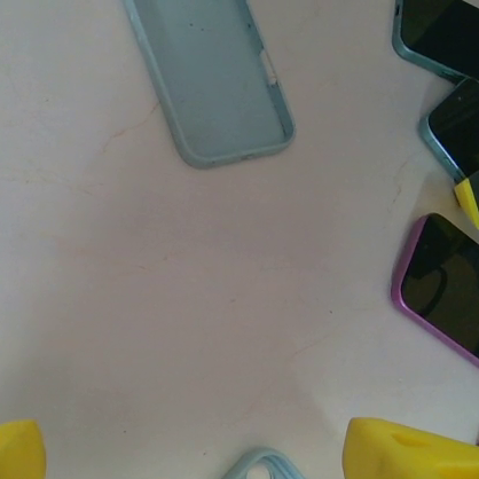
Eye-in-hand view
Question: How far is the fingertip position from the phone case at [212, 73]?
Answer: The fingertips are 233 mm from the phone case at [212, 73].

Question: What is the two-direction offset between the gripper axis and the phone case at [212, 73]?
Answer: The alignment correction needed for the phone case at [212, 73] in the end effector's frame is 12 mm right and 64 mm up.

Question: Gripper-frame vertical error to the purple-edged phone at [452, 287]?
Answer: The gripper's vertical error to the purple-edged phone at [452, 287], expressed in its own frame, is 55 mm down.

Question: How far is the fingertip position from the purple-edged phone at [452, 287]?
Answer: The fingertips are 247 mm from the purple-edged phone at [452, 287].

